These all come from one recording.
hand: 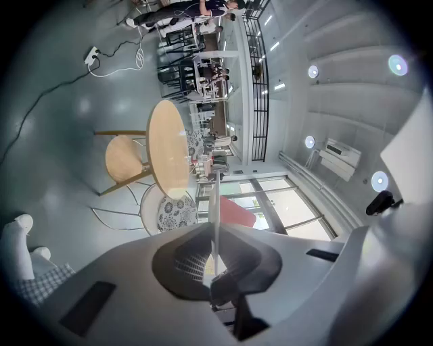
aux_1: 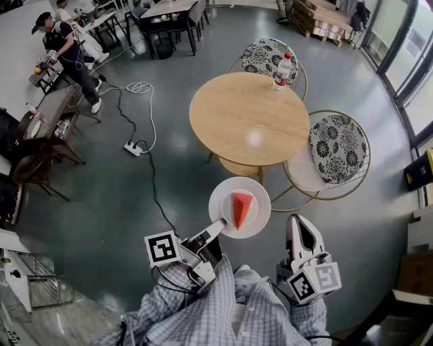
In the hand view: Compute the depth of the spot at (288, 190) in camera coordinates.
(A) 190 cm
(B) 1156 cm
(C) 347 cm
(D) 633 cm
(C)
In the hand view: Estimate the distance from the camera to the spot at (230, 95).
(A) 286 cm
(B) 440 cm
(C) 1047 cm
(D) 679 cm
(B)
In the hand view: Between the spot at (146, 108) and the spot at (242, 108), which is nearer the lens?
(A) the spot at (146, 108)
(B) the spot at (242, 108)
(A)
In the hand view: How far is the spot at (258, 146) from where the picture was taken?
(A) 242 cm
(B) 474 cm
(B)
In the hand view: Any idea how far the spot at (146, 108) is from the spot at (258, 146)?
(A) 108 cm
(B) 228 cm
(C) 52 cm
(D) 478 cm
(D)
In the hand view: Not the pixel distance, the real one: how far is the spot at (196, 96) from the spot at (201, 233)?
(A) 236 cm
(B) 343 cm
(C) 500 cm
(A)
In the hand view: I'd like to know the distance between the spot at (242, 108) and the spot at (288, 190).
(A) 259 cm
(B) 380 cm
(B)
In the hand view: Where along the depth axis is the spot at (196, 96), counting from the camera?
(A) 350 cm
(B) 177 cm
(B)
